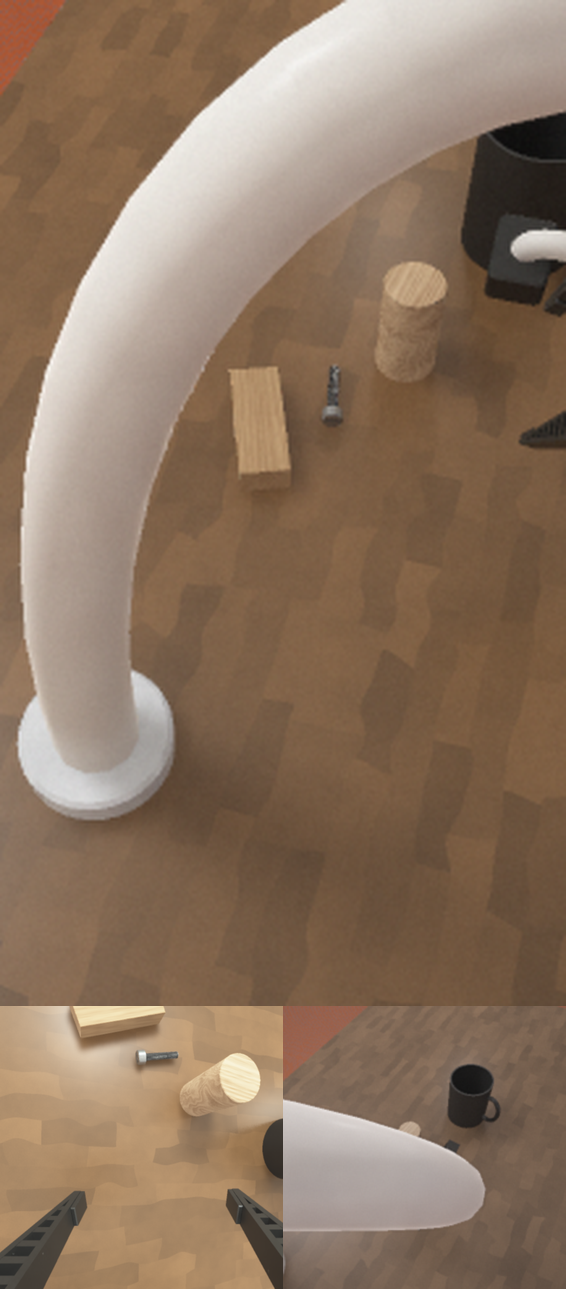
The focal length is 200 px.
<question>Range to the block at column 113, row 1018?</question>
<answer>203mm.</answer>
<question>Range to the bolt at column 144, row 1057?</question>
<answer>218mm.</answer>
<question>Range to the cylinder at column 222, row 1086?</question>
<answer>169mm.</answer>
<question>Range to the point at column 160, row 1235?</question>
<answer>236mm.</answer>
<question>Range to the point at column 115, row 1016?</question>
<answer>203mm.</answer>
<question>Range to the point at column 106, row 1181?</question>
<answer>221mm.</answer>
<question>What is the distance between the block at column 113, row 1018 and the cylinder at column 222, row 1086, measured point to point?</question>
<answer>127mm.</answer>
<question>How far from the point at column 160, row 1235 is the bolt at column 144, row 1057?</question>
<answer>203mm.</answer>
